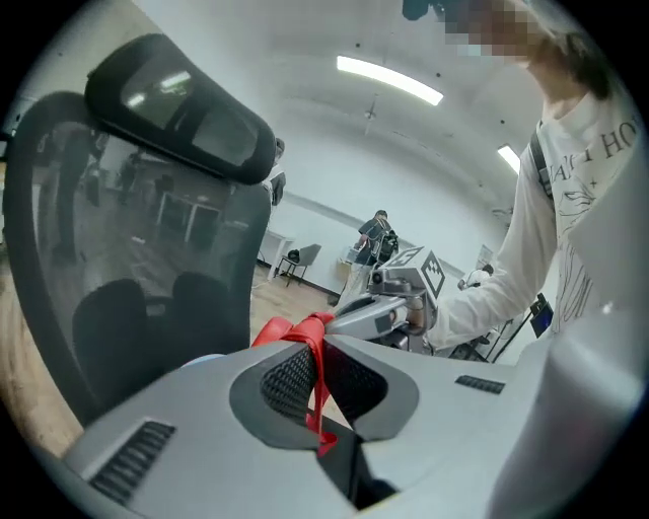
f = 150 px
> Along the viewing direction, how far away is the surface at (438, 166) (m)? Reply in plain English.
Roughly 2.33 meters from the viewpoint.
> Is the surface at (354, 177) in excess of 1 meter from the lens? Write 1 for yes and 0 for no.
1
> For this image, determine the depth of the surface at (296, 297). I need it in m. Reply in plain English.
Its depth is about 2.25 meters.
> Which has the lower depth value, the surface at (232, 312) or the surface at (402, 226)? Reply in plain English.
Closer: the surface at (232, 312)
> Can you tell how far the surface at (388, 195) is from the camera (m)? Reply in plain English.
Depth: 2.53 meters.
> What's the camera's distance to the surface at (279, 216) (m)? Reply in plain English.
2.78 meters, roughly.
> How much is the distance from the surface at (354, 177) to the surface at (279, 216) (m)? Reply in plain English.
1.55 meters
